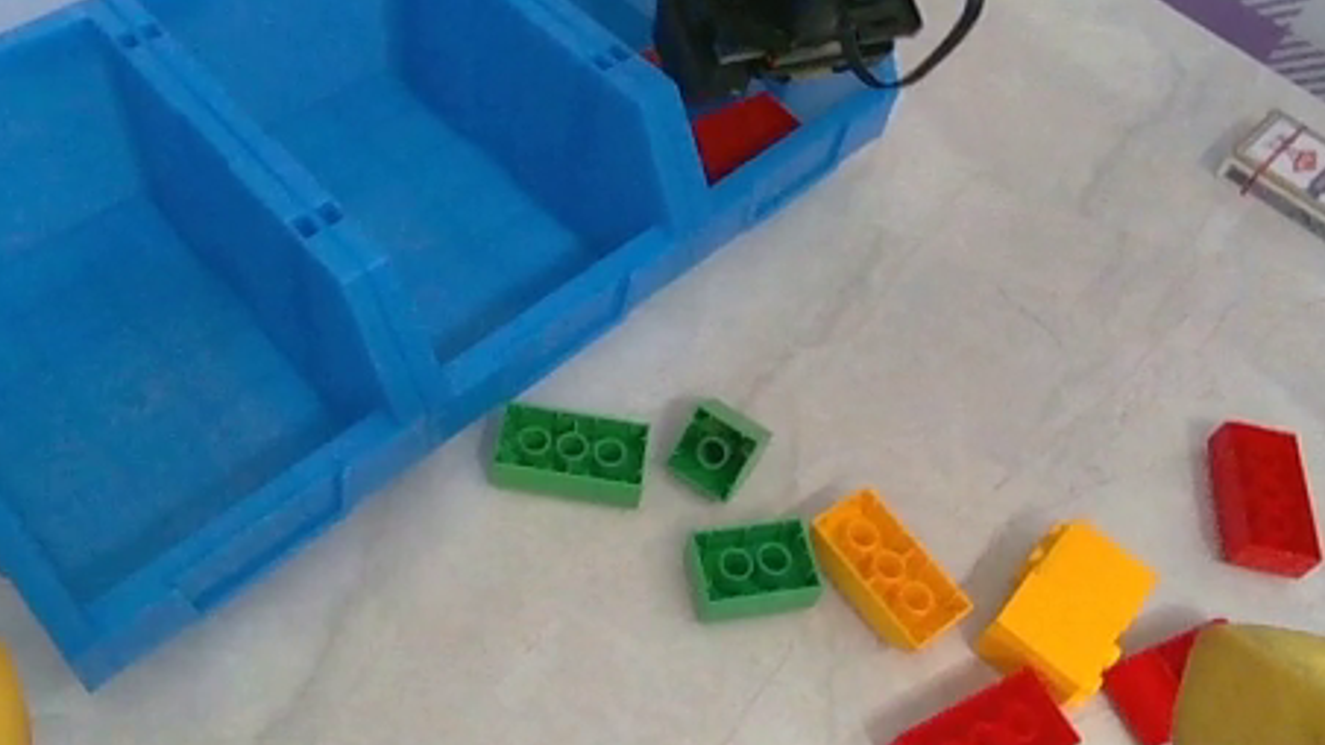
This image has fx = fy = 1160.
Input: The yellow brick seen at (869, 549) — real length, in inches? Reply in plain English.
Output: Maybe 2.5 inches.
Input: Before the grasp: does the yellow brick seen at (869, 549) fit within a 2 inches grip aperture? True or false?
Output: True
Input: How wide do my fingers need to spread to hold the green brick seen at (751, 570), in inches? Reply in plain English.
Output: 1.4 inches or so.
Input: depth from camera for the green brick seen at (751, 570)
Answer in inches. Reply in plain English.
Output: 17.9 inches or so.
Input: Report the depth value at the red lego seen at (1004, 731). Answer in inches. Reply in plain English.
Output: Around 16.5 inches.
